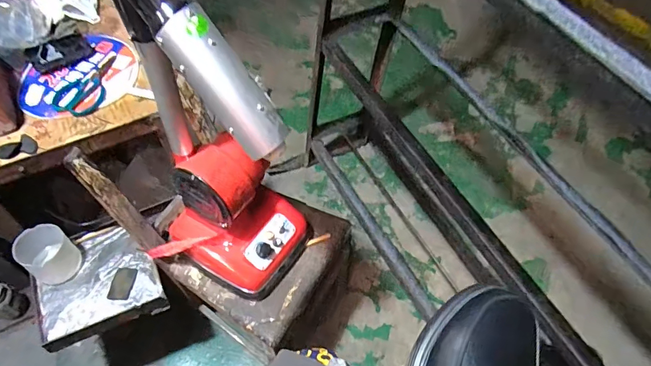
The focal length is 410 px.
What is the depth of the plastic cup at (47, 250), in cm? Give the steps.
Endpoints: (23, 230), (71, 278)
Physical size ≈ 12.7 cm
Size in the image = √((71 - 23)² + (278 - 230)²) = 68 px
Distance = focal length × physical size / size in the image = 410 × 12.7 / 68 = 76.6 cm
